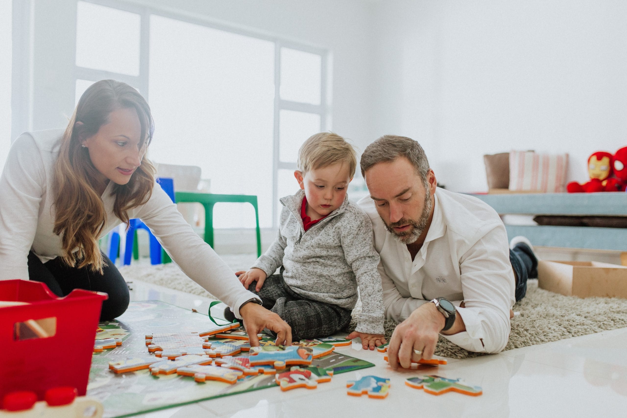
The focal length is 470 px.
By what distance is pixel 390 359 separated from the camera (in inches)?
44.1

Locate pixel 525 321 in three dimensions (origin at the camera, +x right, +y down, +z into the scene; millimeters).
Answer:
(768, 408, 1697)

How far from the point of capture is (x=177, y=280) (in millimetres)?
2697

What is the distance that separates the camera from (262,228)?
229 inches

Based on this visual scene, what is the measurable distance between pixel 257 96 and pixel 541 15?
316cm

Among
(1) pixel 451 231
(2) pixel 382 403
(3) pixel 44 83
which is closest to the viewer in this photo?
(2) pixel 382 403

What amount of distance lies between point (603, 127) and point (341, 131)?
10.1 ft

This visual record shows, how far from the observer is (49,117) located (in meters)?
4.31

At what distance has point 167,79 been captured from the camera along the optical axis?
5.06 meters

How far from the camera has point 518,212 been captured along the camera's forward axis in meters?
3.67

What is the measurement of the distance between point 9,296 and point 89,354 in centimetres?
31

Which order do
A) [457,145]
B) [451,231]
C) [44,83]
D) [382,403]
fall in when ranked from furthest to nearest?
1. [457,145]
2. [44,83]
3. [451,231]
4. [382,403]

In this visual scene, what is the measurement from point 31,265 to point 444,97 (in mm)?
4952

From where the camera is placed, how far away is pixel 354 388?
0.99m

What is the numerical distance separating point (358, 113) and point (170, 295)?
15.2ft

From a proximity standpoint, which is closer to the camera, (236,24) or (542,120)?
(542,120)

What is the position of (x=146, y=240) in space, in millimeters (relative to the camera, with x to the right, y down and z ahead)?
(-1650, 307, 4625)

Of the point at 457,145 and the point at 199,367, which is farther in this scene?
the point at 457,145

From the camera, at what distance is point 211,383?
40.3 inches

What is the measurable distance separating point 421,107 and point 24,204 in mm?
5176

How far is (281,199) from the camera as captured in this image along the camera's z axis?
1.63m

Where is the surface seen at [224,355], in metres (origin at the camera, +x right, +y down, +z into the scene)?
(-0.23, 0.38, 1.22)
